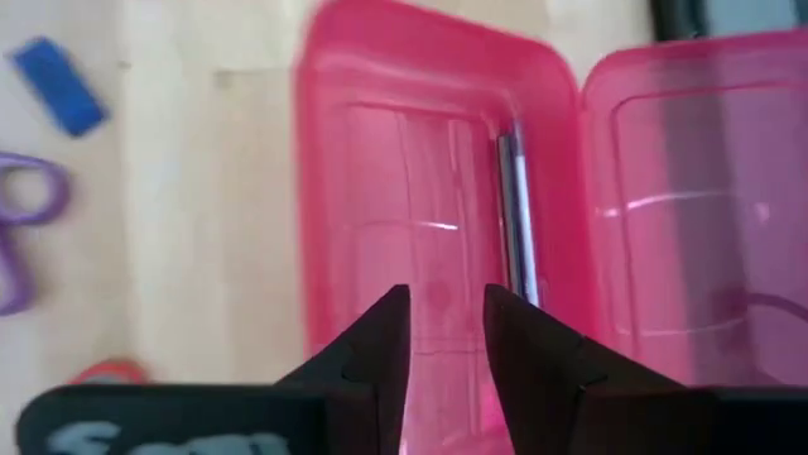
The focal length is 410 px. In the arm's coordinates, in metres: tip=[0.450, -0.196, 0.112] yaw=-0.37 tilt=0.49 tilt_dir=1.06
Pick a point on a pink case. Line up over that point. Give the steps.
Pink case: at (669, 157)
Spot straight below the gripper: (410, 290)
Gap right in the picture: about 0.143 m
Gap up in the picture: about 0.073 m
Picture right, in the arm's axes = (cos(yaw), sin(yaw)) = (cos(-0.37), sin(-0.37)) = (0.932, -0.362)
Picture up, in the arm's axes = (-sin(yaw), cos(yaw)) = (0.362, 0.932)
Move = gap right * picture right + gap up * picture up = 0.143 * (0.932, -0.362) + 0.073 * (0.362, 0.932) = (0.160, 0.016) m
New position = tip + move = (0.450, -0.196) + (0.160, 0.016) = (0.610, -0.180) m
Distance to move = sqrt(0.160^2 + 0.016^2) = 0.161 m
Lined up already (within 0.02 m)? 0.161 >= 0.02, so no
